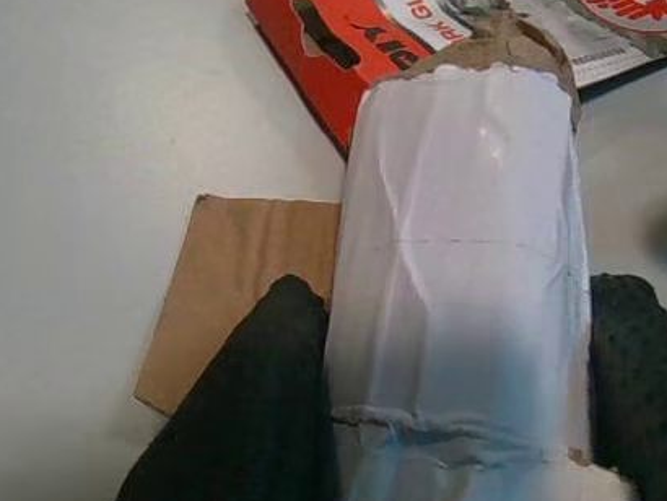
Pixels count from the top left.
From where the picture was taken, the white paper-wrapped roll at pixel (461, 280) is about 3 inches away.
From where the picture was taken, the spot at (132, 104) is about 6 inches away.
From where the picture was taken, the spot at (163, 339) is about 4 inches away.
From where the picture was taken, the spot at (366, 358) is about 3 inches away.
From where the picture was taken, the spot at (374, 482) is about 3 inches away.
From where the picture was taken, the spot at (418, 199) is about 3 inches away.
